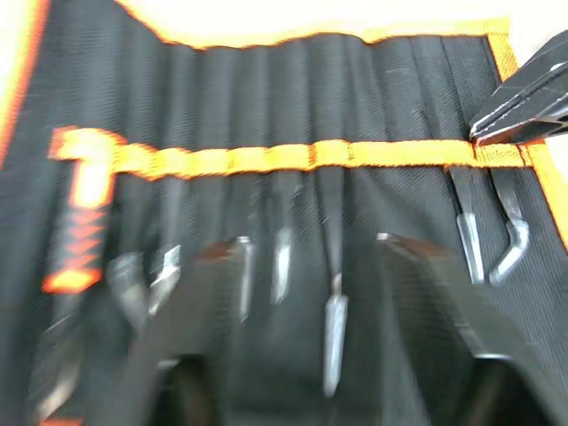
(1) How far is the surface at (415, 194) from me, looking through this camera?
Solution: It's roughly 12.9 cm from the lens.
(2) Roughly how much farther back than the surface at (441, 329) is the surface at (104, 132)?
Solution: That's about 6.7 cm.
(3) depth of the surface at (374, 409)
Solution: I'd estimate 9.5 cm.
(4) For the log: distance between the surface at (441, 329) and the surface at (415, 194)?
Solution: Somewhere around 7.3 cm.
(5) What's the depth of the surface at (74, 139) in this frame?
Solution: Close to 12.8 cm.
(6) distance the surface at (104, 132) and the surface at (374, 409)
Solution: ~13.0 cm
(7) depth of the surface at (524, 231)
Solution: It's about 12.2 cm away.
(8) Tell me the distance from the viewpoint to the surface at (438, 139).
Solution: Somewhere near 13.6 cm.
